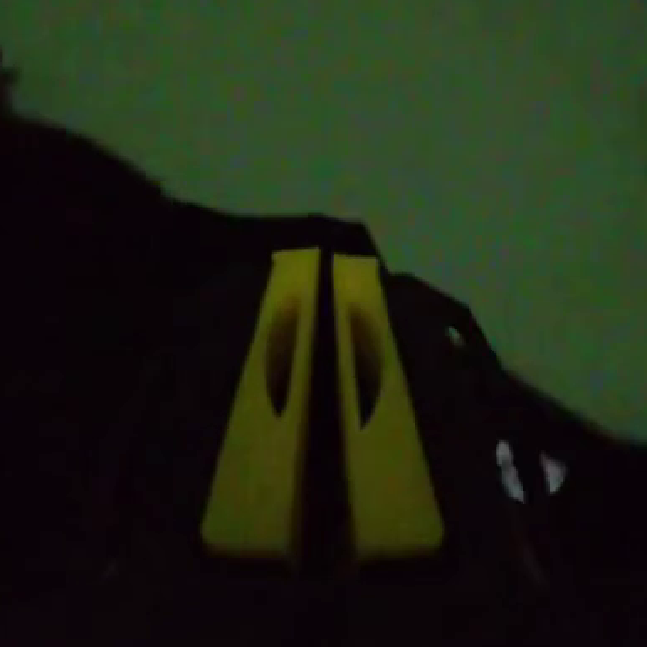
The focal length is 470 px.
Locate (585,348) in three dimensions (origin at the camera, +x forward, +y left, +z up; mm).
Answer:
(235, -143, -16)

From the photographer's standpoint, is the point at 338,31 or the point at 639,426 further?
the point at 338,31

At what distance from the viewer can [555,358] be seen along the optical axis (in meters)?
0.233

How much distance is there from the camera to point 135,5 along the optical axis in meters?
0.315

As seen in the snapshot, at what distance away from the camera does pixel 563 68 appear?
0.305 m

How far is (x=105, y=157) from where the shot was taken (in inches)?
10.40

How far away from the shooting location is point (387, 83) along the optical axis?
0.289 m

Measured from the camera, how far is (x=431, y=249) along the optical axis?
250mm

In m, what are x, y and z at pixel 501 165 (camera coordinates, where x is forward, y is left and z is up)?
(0.270, -0.111, 0.097)

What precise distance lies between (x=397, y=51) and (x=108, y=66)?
0.212 metres

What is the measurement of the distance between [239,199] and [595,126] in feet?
0.837

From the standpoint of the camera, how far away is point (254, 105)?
0.280 meters

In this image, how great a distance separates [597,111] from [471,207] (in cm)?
14.9

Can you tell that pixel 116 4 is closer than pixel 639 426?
No

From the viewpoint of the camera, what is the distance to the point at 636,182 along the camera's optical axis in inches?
10.69

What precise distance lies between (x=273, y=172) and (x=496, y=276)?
0.460 feet
